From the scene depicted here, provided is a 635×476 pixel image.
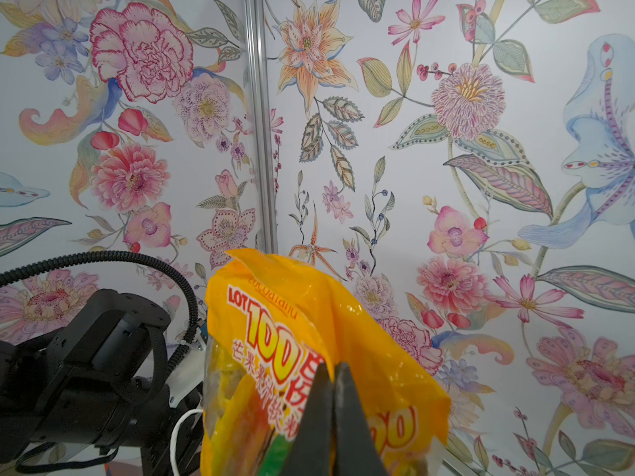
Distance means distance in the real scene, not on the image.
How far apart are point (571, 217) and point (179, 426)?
51.5 cm

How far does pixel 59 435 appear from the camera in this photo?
0.748ft

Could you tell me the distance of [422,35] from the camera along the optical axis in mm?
382

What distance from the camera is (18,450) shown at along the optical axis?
20.8cm

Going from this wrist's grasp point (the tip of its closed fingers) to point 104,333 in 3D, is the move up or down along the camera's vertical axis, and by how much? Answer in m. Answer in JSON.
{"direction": "down", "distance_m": 0.025}

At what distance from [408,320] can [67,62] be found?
73.2 cm

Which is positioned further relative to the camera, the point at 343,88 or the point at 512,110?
the point at 343,88

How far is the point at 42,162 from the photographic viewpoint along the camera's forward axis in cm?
44.6

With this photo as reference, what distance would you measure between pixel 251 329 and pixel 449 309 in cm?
47.6

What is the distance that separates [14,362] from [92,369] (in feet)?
0.181

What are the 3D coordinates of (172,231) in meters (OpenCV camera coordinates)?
(-0.323, -0.016, 0.616)

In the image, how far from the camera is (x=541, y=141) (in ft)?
1.067

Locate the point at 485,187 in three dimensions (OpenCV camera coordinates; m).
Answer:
(0.255, -0.072, 0.386)

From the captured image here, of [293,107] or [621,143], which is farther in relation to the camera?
[293,107]

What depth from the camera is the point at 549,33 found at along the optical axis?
290mm

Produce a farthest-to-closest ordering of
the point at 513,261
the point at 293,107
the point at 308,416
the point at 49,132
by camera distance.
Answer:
the point at 293,107, the point at 49,132, the point at 513,261, the point at 308,416

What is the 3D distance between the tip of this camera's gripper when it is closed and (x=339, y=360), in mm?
6

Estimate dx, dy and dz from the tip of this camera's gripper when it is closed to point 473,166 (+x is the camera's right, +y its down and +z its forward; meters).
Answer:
(0.232, -0.150, 0.292)

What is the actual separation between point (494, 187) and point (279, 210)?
0.524 metres

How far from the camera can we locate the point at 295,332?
97 mm

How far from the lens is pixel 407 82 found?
1.368 feet

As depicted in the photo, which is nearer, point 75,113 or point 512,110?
point 512,110

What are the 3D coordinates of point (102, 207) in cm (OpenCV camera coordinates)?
(-39.9, -5.3, 51.7)

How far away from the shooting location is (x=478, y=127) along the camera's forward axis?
36.9cm

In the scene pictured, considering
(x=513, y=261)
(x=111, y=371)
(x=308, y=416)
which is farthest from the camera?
(x=513, y=261)

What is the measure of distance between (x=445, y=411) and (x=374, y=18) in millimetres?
514

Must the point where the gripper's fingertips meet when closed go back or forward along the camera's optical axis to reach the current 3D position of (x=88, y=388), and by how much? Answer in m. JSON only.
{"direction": "forward", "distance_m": 0.140}
